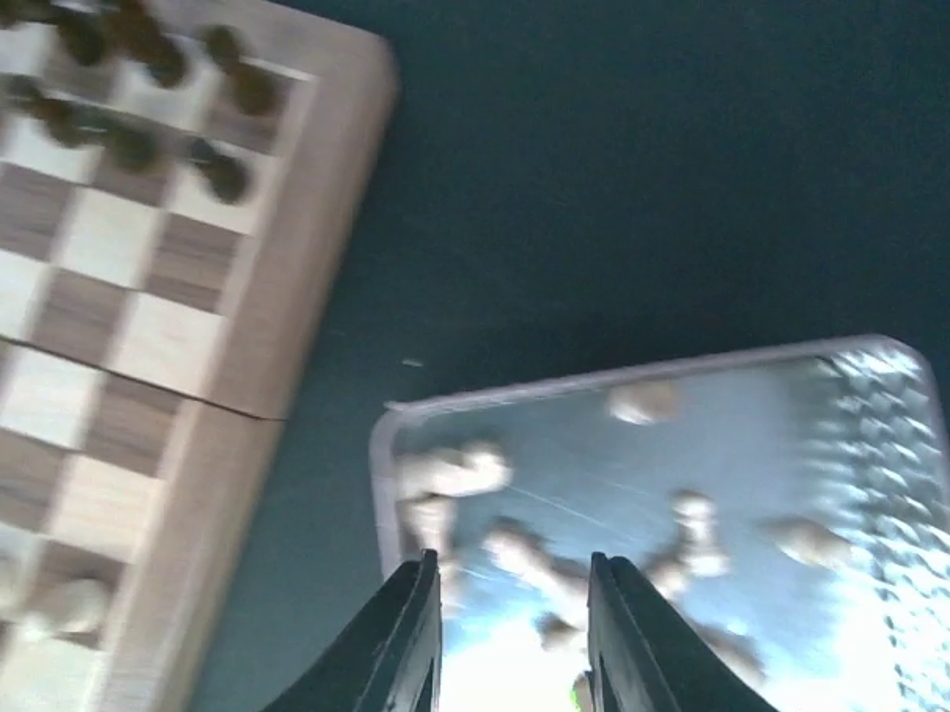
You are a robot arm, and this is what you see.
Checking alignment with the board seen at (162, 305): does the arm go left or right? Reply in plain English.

Left!

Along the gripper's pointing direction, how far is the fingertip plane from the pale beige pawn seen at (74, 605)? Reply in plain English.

Roughly 7.3 cm.

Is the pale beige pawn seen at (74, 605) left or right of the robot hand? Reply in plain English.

Left, judging by the image.

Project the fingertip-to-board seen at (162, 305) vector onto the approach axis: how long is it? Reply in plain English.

I'd say 12.6 cm.

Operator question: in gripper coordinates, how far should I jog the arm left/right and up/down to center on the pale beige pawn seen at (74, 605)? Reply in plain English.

Move 14.3 cm to the left and 8.3 cm down.

